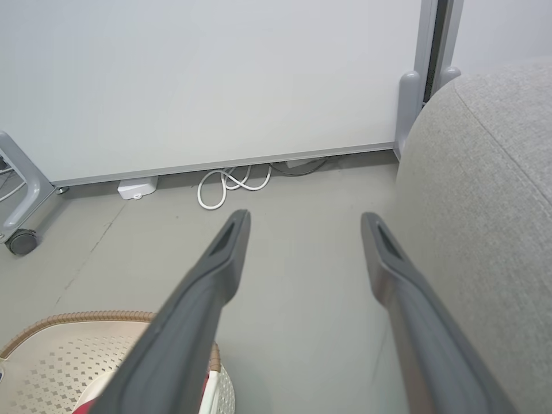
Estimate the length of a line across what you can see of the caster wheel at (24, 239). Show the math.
Actual size ≈ 6.6 cm
Opposite edges: (12, 252), (33, 231)
Apparent size = √((33 − 12)² + (252 − 231)²) = 30 px
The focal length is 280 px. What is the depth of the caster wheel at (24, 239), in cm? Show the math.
Distance from the camera = focal length × actual size / apparent size = 280 × 6.6 / 30 = 61.6 cm
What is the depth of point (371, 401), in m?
0.378
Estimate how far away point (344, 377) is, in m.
0.404
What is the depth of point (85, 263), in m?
0.619
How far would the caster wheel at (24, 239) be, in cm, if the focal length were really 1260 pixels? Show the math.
Distance from the camera = focal length × actual size / apparent size = 1260 × 6.6 / 30 = 277.2 cm
